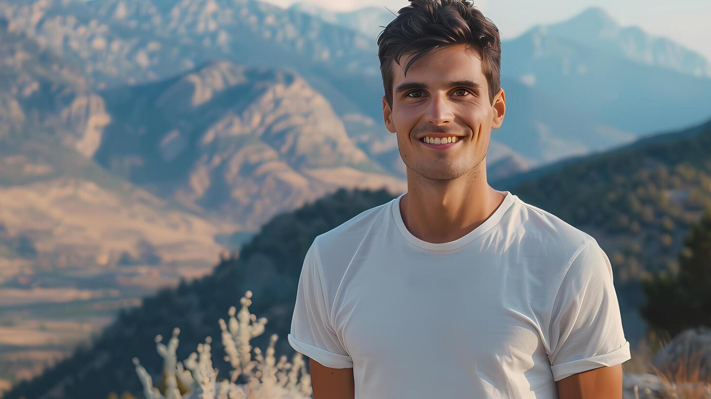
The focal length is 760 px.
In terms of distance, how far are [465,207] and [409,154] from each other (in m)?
0.22

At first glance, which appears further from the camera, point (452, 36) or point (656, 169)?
point (656, 169)

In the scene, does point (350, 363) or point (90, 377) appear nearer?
point (350, 363)

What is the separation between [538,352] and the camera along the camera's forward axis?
2030mm

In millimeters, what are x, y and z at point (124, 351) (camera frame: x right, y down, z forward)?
(-11715, 7703, 38387)

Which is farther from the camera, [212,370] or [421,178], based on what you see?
[212,370]

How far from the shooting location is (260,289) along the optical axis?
2998cm

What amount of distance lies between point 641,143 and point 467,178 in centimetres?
5420

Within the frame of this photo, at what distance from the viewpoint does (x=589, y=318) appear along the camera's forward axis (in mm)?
1982

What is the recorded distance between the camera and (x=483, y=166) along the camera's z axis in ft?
7.48

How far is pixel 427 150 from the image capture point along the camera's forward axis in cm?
214

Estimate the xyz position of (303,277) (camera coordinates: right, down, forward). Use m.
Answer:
(-0.16, 0.24, 2.37)

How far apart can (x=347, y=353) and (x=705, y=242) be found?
10.7m

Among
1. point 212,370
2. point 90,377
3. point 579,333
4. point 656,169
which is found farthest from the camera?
point 90,377

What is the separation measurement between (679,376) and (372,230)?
15.6 ft

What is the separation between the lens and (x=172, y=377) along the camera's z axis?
4.84 metres

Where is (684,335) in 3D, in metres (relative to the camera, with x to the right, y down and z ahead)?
(3.34, 1.38, 7.71)

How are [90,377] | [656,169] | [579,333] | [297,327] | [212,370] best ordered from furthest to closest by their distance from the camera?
[90,377] > [656,169] > [212,370] > [297,327] > [579,333]

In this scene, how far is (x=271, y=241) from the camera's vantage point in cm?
3040

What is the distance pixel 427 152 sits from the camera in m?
2.14

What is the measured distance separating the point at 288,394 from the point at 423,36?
11.4 ft

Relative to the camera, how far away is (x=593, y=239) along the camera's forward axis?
2.07m

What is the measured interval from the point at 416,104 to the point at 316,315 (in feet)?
2.32
